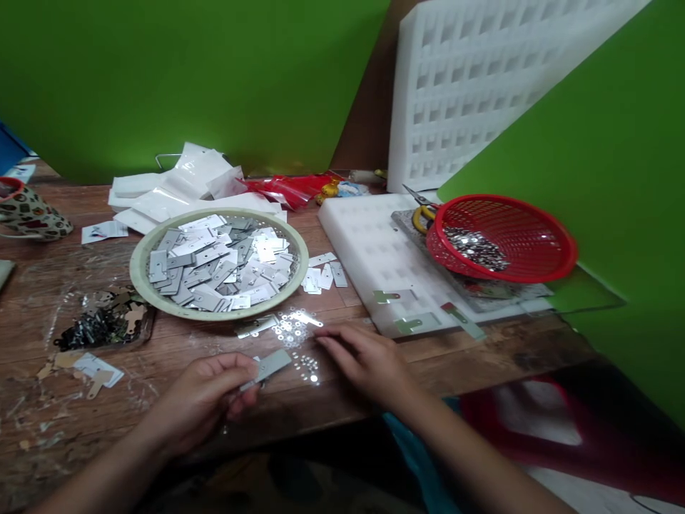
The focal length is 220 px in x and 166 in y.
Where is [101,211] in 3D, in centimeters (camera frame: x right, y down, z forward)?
(-47.7, -12.2, 33.9)

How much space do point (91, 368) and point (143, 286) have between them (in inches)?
6.47

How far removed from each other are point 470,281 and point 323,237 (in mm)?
249

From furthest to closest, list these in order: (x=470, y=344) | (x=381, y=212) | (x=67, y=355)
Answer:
(x=381, y=212) → (x=470, y=344) → (x=67, y=355)

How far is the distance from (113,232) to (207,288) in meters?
0.273

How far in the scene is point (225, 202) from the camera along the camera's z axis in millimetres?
387

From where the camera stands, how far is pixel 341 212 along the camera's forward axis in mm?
450

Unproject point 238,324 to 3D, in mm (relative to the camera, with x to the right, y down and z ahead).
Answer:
(-152, 134, 307)

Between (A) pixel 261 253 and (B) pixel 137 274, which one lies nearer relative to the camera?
(B) pixel 137 274

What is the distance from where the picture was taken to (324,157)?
0.546 m

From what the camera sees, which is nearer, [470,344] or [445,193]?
[470,344]

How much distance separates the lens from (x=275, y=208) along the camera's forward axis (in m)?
0.434

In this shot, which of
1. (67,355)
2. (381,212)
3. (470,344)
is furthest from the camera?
(381,212)

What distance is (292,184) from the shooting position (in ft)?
1.530

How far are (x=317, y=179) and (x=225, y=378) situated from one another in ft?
1.878

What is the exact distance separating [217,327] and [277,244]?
0.185m

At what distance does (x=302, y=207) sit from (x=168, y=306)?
37.4 centimetres

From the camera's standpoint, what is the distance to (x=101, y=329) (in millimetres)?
215

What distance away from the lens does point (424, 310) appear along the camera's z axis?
1.145ft

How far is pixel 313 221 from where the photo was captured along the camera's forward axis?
1.595 ft

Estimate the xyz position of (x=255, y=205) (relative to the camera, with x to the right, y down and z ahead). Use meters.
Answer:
(-0.163, -0.131, 0.401)

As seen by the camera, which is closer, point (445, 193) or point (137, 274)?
point (137, 274)

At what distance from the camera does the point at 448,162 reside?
1.712 ft
